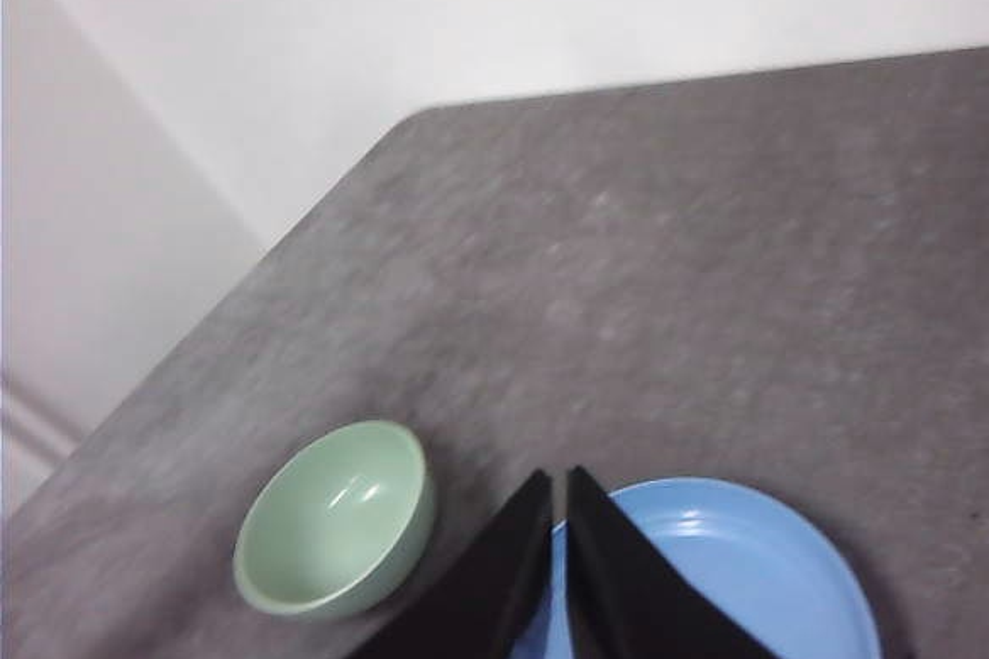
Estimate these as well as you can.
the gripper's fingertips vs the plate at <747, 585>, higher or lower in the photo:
higher
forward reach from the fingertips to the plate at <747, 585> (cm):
21.8
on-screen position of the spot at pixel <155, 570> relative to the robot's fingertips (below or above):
below
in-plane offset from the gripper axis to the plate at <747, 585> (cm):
right by 10.0; down by 20.7
